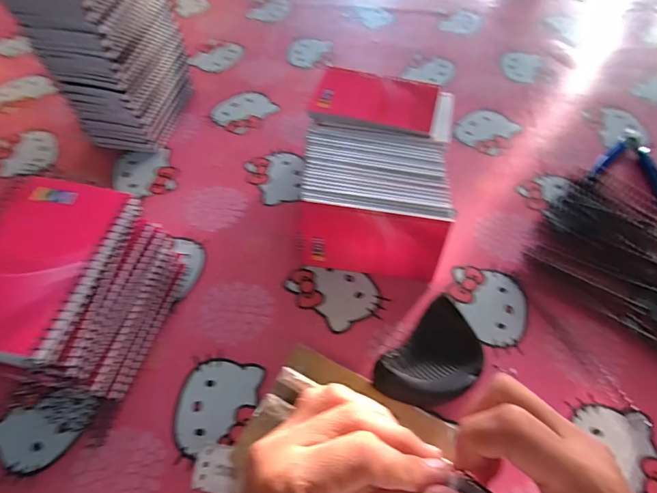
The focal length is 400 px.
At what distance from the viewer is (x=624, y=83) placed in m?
0.564

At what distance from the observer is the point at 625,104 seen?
0.546m

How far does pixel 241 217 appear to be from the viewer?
43.8 centimetres

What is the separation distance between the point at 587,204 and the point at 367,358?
0.294 metres

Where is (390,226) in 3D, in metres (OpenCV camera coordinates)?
(0.056, -0.018, 0.357)

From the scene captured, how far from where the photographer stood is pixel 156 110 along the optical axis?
0.472 metres

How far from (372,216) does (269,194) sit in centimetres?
15.0

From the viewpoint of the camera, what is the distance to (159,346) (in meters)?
0.356

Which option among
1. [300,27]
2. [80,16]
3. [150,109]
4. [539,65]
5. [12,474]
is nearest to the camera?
[12,474]

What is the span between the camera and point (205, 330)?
0.365 meters

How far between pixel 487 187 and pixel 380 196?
6.91 inches

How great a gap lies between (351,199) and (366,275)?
85 mm

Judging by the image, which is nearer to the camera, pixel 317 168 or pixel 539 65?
pixel 317 168

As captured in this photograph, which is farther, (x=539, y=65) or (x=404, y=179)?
(x=539, y=65)

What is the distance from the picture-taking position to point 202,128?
51.2cm

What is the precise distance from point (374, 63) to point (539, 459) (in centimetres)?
56.6

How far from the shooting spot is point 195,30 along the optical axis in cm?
64.2

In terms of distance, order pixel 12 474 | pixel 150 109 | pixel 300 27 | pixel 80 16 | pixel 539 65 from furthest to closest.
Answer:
pixel 300 27
pixel 539 65
pixel 150 109
pixel 80 16
pixel 12 474

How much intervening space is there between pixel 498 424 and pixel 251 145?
424 mm

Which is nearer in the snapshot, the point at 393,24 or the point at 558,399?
the point at 558,399

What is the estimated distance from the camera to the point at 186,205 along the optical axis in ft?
1.460

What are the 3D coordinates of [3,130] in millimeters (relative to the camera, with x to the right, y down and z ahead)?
(-419, -149, 512)

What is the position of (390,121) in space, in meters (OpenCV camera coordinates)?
(0.063, -0.127, 0.403)
